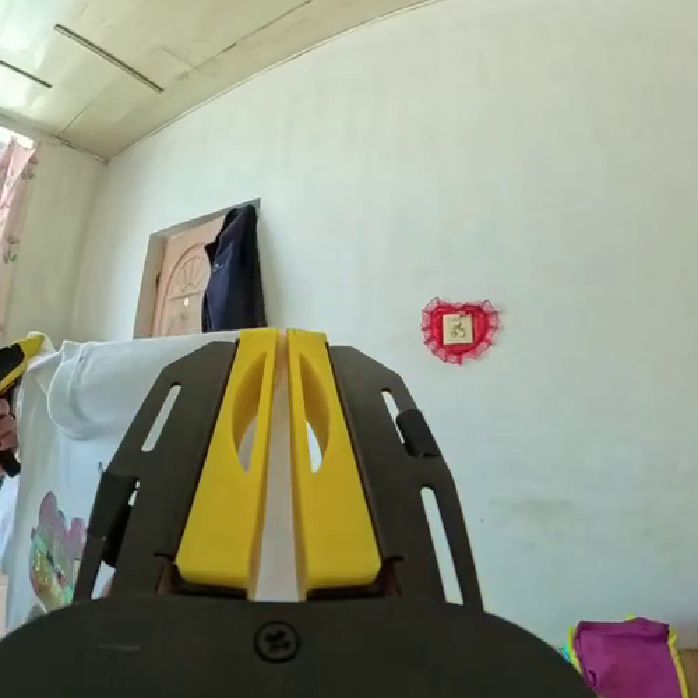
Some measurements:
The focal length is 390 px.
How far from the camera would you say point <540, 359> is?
1407 mm

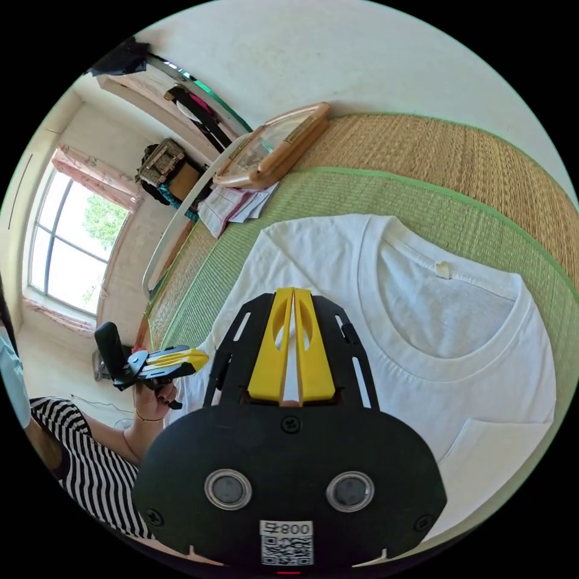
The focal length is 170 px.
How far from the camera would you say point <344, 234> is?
257 mm

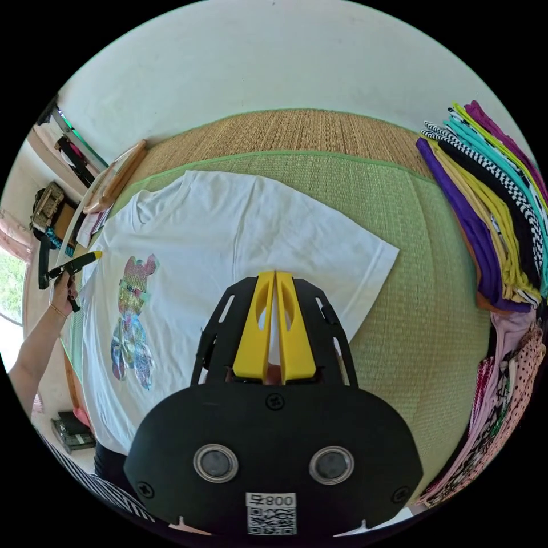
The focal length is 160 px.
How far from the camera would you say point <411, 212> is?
178 mm

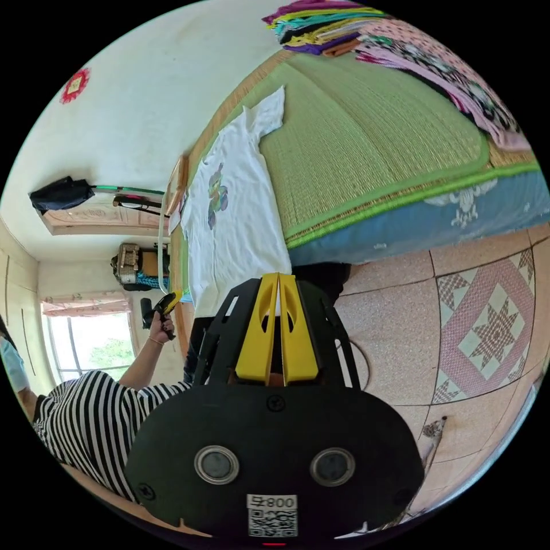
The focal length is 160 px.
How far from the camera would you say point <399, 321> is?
695 mm

